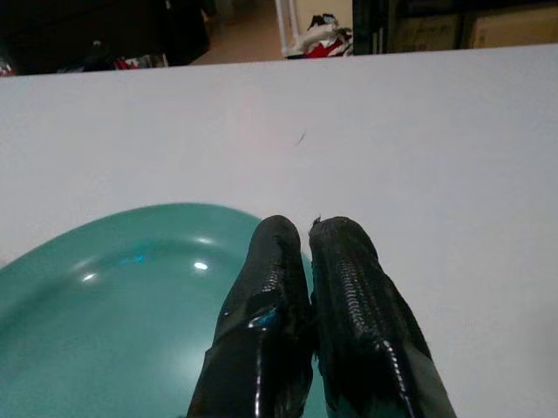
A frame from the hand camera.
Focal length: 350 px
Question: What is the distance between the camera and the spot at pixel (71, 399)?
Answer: approximately 16.7 cm

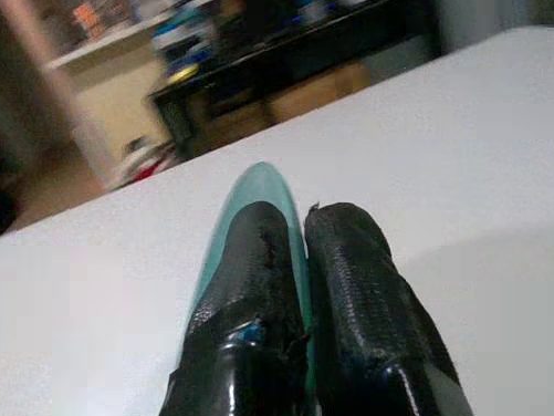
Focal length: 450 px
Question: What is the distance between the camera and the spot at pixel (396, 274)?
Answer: approximately 7.4 cm

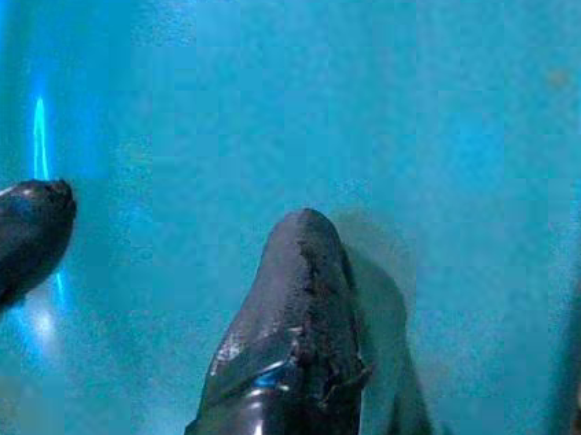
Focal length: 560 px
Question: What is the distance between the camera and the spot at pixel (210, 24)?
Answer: approximately 12.9 cm

